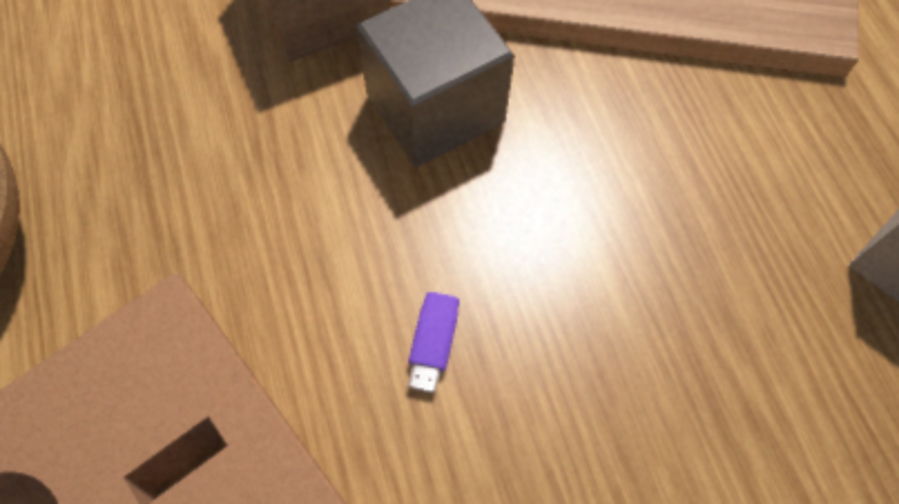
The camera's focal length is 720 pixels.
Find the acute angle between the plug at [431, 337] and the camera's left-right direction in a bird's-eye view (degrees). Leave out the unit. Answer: 78
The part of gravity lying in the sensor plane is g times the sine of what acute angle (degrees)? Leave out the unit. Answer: 26
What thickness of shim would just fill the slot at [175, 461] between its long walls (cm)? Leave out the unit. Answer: 1.0
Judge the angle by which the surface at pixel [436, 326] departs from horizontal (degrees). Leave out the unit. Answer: 1
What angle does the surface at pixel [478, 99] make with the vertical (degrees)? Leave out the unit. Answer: 0
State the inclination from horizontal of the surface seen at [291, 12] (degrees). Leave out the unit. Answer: 89
